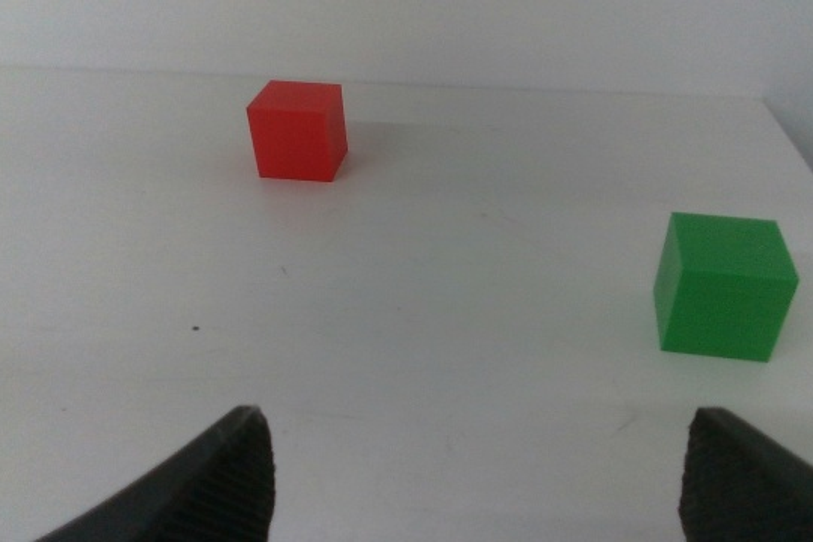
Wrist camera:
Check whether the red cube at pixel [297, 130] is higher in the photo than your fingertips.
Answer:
yes
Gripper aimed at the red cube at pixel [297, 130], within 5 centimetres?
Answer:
no
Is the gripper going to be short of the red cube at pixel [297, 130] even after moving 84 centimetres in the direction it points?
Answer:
no
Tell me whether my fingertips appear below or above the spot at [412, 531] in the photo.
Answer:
above
